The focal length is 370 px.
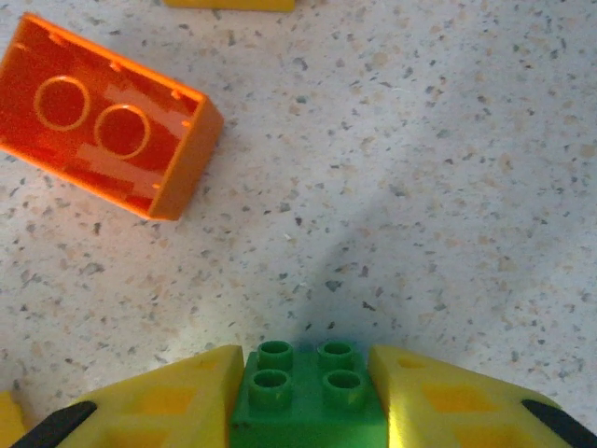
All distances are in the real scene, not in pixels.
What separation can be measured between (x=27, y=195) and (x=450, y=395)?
0.124 meters

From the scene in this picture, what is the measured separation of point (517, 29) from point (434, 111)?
0.034 m

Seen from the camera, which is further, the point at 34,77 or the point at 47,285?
the point at 47,285

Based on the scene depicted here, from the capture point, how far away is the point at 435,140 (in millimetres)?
106

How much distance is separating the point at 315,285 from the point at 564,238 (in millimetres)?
74

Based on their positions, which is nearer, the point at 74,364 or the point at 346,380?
the point at 346,380

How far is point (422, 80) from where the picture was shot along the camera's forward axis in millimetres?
106

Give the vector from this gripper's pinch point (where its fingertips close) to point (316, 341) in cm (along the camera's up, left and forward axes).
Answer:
(0.2, -0.4, 1.4)

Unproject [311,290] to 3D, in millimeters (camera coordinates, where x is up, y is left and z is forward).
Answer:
(-18, -3, 107)

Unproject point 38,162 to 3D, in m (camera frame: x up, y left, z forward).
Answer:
(0.015, 0.059, 0.082)

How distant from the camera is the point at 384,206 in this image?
10.6 cm

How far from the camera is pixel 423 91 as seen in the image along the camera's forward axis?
0.347ft

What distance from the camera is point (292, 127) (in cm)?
10.6

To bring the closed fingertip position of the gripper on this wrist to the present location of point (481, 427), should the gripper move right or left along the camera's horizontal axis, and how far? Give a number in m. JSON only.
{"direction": "right", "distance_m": 0.027}

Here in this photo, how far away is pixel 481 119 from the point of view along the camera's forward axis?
106 millimetres

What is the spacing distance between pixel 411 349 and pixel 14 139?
4.63 inches

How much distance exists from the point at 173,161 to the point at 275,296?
1.87 inches

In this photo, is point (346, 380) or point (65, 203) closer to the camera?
point (346, 380)

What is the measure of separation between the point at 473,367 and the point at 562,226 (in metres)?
0.049

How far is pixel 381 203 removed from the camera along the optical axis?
0.348 feet

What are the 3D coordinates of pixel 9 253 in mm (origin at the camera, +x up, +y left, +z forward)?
(-8, 87, 108)

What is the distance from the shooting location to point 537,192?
0.106 metres

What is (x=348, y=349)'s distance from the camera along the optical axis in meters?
0.100

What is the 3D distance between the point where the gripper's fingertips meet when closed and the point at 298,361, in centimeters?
0.9
